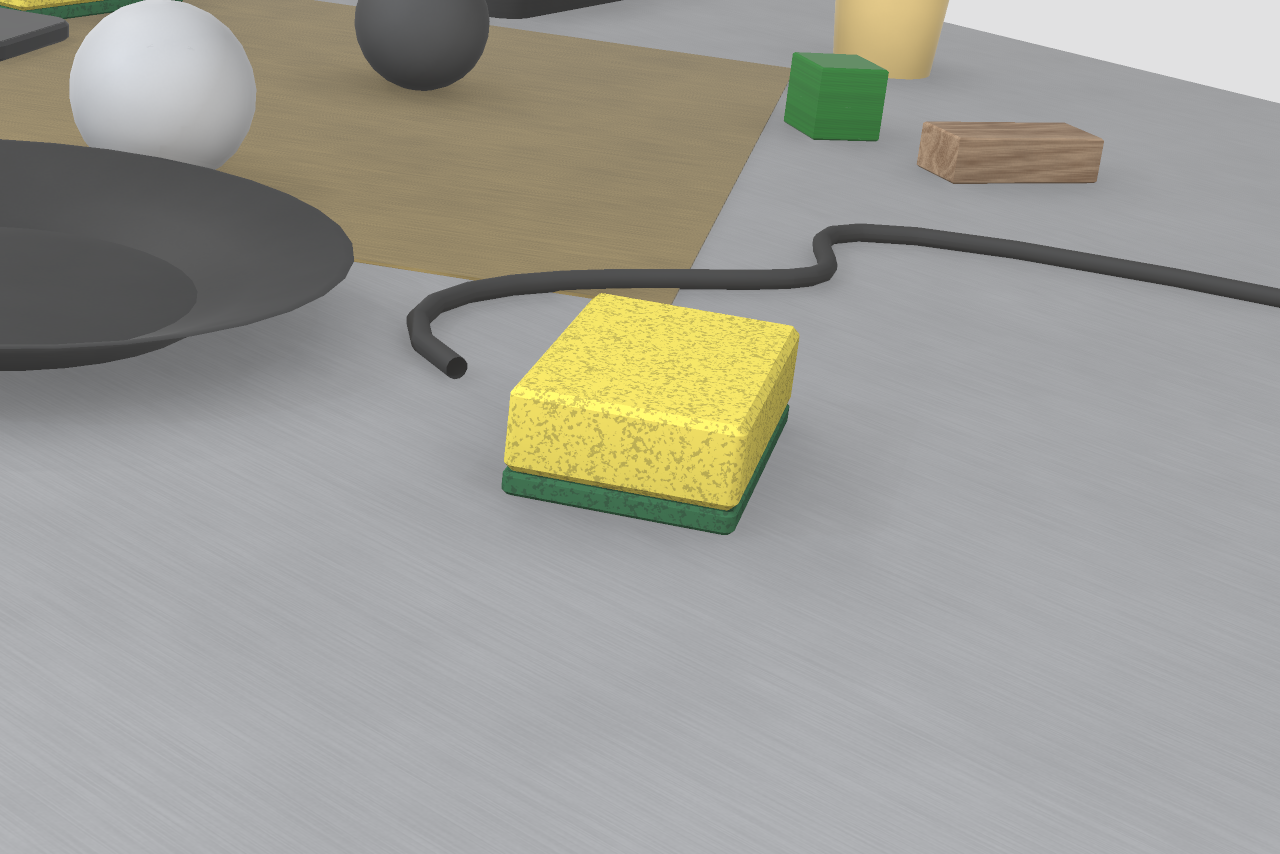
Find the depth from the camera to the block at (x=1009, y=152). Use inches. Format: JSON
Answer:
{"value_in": 35.7}
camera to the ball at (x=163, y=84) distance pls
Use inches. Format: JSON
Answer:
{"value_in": 28.6}
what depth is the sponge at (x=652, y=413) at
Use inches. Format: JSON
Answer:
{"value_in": 20.7}
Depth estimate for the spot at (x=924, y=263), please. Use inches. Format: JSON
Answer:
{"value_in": 30.8}
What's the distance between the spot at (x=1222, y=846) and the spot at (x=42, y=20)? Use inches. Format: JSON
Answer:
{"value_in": 27.5}
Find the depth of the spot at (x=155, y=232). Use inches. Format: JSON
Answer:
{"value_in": 27.0}
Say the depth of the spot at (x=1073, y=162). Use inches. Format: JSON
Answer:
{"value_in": 36.3}
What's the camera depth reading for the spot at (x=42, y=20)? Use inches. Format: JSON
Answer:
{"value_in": 37.7}
